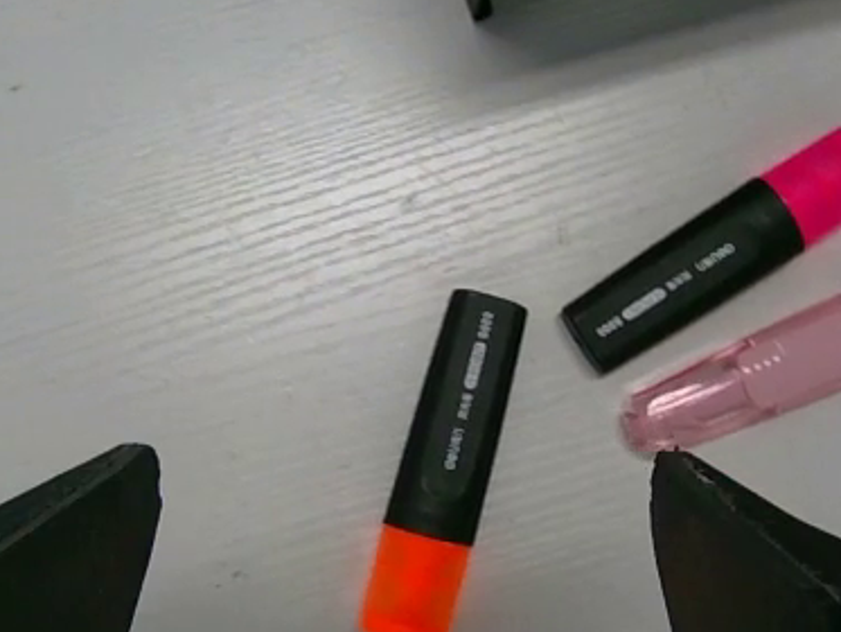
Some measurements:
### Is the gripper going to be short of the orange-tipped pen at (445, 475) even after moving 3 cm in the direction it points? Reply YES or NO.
YES.

